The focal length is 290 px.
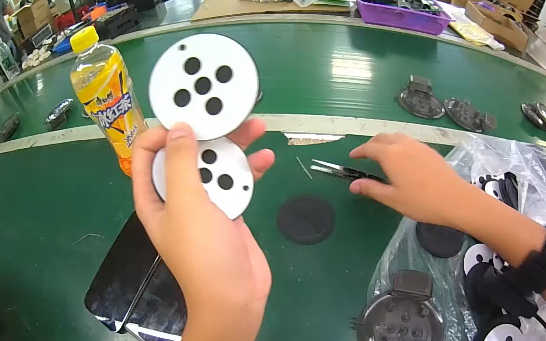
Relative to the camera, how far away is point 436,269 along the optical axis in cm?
26.1

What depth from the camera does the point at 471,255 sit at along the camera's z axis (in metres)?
0.26

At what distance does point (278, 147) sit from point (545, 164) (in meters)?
0.40

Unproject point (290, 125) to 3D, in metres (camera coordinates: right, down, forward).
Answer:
(0.025, -0.066, 0.412)

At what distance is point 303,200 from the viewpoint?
331mm

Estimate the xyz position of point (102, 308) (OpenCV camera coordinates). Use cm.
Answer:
(-19.9, 14.5, 25.2)

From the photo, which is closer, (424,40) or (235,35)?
(424,40)

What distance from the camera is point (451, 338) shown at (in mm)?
211

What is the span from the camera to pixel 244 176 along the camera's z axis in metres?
0.18

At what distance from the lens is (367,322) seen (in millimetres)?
234

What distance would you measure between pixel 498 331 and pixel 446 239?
5.08 inches

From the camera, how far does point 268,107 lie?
1576mm

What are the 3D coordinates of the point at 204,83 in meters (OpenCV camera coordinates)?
(-0.040, -0.051, 0.157)

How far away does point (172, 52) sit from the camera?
148 millimetres

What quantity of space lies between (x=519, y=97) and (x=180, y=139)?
119.2 centimetres

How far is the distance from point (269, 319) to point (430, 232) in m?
0.21

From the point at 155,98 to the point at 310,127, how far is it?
11.14 inches

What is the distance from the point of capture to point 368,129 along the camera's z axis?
0.40 metres

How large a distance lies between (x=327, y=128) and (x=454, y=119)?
0.24m
